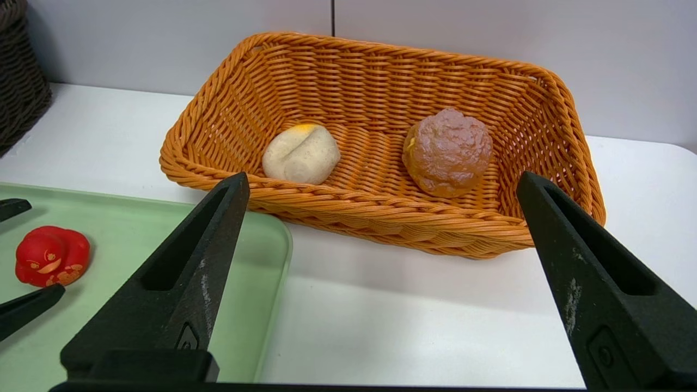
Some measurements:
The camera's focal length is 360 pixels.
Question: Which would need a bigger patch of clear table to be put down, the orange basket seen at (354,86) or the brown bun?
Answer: the orange basket

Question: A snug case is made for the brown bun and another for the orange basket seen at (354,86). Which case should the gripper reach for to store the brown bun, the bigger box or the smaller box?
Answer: the smaller box

